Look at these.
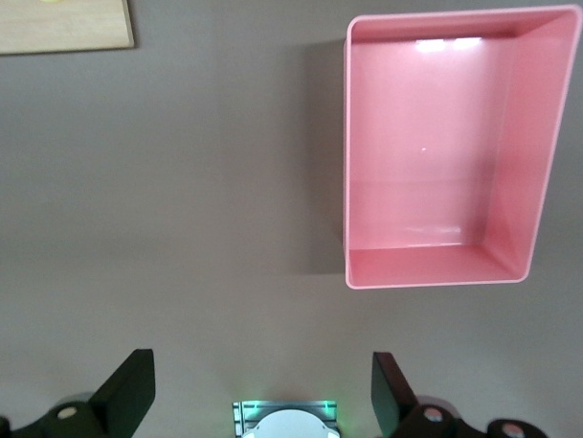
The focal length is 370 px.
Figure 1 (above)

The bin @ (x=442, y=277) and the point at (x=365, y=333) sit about 0.199 m from each other.
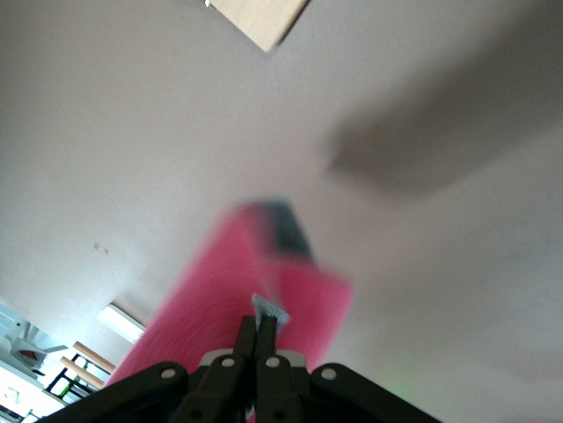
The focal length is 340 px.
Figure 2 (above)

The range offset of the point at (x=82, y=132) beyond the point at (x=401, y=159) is 0.121 m.
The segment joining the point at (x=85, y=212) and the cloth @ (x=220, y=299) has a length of 0.492 m.
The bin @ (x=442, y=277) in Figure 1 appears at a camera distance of 0.491 m.
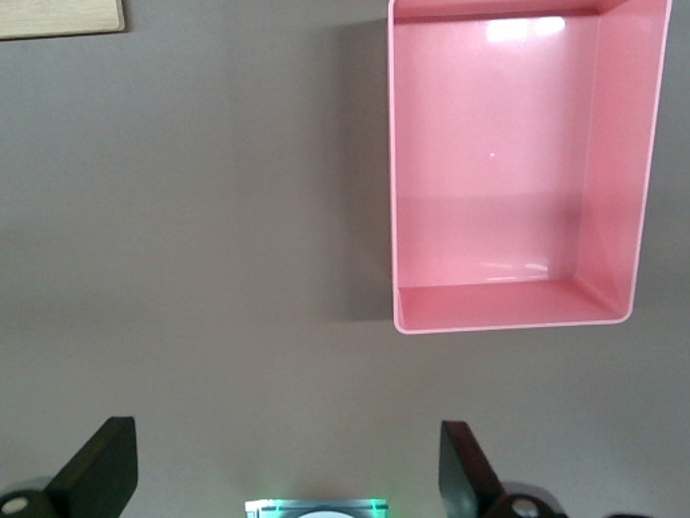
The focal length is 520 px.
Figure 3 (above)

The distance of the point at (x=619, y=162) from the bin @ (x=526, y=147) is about 0.093 m.
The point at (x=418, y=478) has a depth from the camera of 0.709 m.
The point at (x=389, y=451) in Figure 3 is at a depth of 0.693 m.
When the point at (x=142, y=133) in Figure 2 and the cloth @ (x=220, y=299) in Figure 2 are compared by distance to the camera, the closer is the cloth @ (x=220, y=299) in Figure 2.
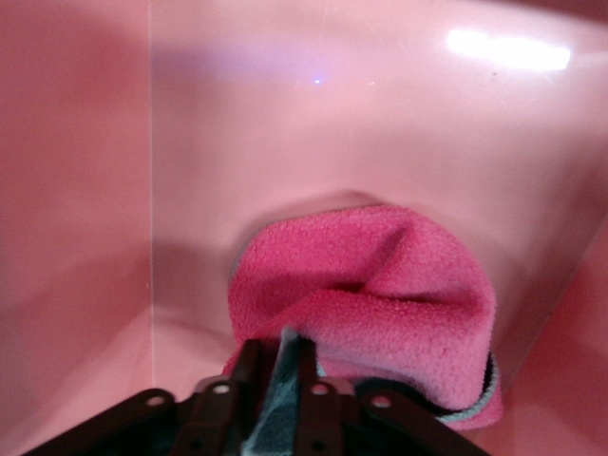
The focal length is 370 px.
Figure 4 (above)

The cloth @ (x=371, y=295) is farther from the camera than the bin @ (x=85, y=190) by 0.028 m.
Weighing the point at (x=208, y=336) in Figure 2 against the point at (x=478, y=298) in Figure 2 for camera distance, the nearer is the point at (x=208, y=336) in Figure 2.
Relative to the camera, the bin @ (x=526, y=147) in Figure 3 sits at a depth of 0.567 m.
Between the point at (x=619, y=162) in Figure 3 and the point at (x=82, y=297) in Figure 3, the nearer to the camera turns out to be the point at (x=619, y=162) in Figure 3.
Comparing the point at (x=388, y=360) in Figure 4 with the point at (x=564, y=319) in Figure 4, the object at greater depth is the point at (x=564, y=319) in Figure 4.
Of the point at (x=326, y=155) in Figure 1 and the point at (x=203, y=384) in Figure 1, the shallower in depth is the point at (x=326, y=155) in Figure 1.
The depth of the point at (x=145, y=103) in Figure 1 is 0.502 m.
